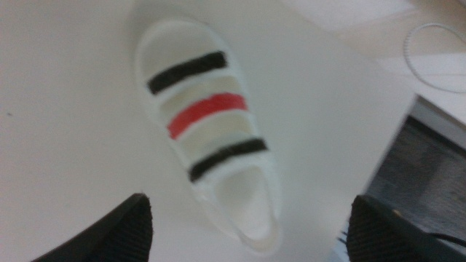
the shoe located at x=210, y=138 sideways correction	1.8 cm to the left
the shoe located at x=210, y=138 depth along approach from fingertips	6.1 cm
